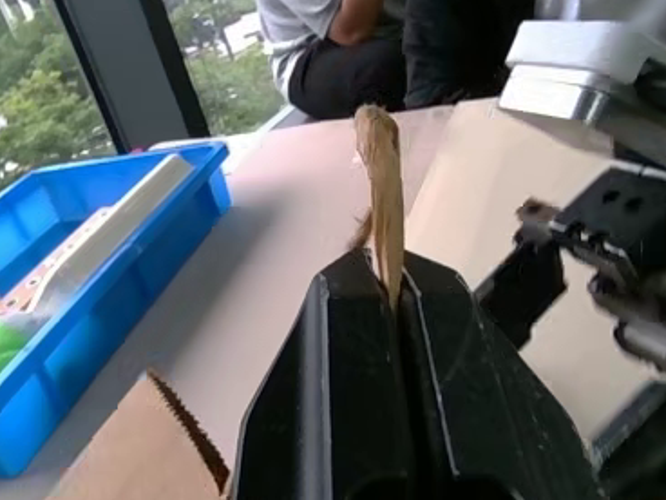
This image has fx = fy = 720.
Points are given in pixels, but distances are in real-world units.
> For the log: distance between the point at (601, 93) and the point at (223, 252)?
Around 44.4 centimetres, point to point.
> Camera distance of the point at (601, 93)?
About 18.1 centimetres from the camera.
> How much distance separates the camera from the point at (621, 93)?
I'd say 18.1 centimetres.
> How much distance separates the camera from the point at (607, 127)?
Roughly 18.5 centimetres from the viewpoint.
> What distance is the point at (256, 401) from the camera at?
I'd say 6.9 centimetres.
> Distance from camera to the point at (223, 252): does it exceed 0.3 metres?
yes
